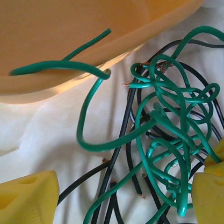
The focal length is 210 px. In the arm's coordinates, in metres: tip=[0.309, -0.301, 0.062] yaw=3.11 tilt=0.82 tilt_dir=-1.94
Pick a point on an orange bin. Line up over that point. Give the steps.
Orange bin: at (63, 23)
Spot straight below the gripper: (101, 179)
Error right in the image ≈ -0.034 m
Error up in the image ≈ 0.104 m
Image right, in the arm's axes = (cos(yaw), sin(yaw)) = (cos(3.11), sin(3.11)) = (-1.000, 0.032)
Image up, in the arm's axes = (-sin(yaw), cos(yaw)) = (-0.032, -1.000)
Move = error right · image right + error up · image up = -0.034 · (-1.000, 0.032) + 0.104 · (-0.032, -1.000) = (0.031, -0.105) m
Goal = tip + move = (0.309, -0.301) + (0.031, -0.105) = (0.340, -0.406) m
Distance to move = √(0.031² + (-0.105)²) = 0.109 m
Lined up before moving (within 0.02 m)? 0.109 ≥ 0.02, so no
